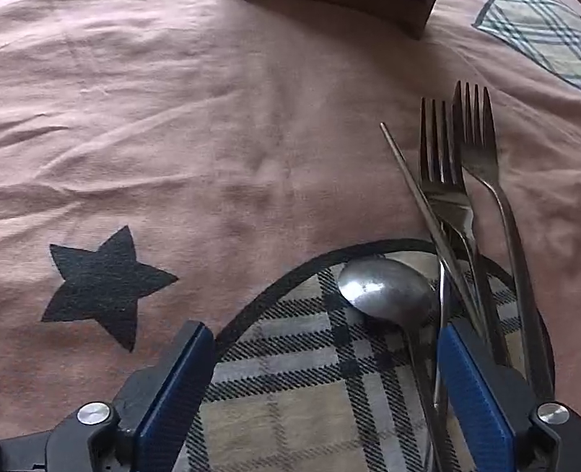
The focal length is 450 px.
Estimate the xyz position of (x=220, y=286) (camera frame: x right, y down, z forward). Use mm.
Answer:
(-23, 17, 147)

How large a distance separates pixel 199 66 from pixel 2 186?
0.376 ft

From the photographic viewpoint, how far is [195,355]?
0.101 meters

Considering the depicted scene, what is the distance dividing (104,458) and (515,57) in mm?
342

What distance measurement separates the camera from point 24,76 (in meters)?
0.188

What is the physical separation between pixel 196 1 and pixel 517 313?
0.831 ft

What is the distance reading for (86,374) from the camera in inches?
4.82

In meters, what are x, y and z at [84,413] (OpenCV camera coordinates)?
(-0.040, 0.034, 0.074)

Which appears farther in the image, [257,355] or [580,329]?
[580,329]

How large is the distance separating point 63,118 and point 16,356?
0.353 feet

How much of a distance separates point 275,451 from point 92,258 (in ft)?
0.284

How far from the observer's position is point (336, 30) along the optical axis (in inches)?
9.88

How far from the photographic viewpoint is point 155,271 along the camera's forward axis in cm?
14.6

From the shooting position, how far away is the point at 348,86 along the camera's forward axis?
8.66 inches

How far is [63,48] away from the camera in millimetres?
203

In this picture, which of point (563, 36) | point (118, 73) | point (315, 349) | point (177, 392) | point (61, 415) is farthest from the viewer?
point (563, 36)

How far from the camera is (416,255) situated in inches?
6.63

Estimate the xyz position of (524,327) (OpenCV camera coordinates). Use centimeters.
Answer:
(9.1, 3.7, 15.6)

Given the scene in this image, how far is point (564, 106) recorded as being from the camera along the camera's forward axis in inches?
10.00

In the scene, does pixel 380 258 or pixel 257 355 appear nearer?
pixel 257 355

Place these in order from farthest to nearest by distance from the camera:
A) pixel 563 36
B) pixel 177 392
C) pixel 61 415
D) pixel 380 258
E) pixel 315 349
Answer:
pixel 563 36, pixel 380 258, pixel 315 349, pixel 61 415, pixel 177 392

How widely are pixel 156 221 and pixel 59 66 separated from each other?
0.379ft

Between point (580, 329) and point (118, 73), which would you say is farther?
point (118, 73)
